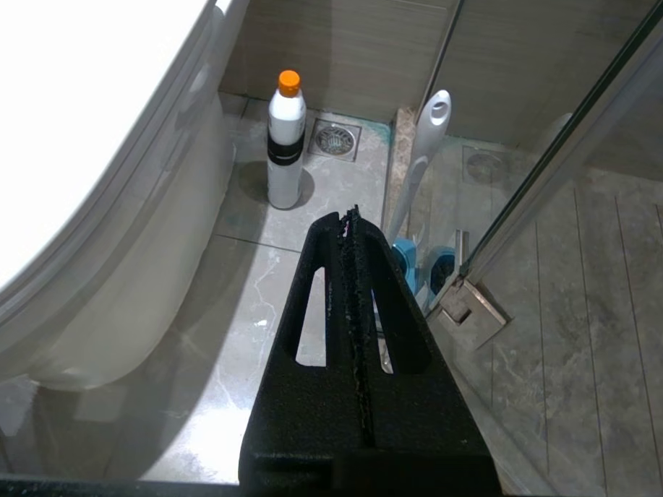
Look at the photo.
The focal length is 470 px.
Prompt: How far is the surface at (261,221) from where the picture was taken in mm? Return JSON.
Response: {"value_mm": 819}

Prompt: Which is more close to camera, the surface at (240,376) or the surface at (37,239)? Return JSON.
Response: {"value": "surface at (37,239)"}

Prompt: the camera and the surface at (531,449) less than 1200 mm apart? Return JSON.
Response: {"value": true}

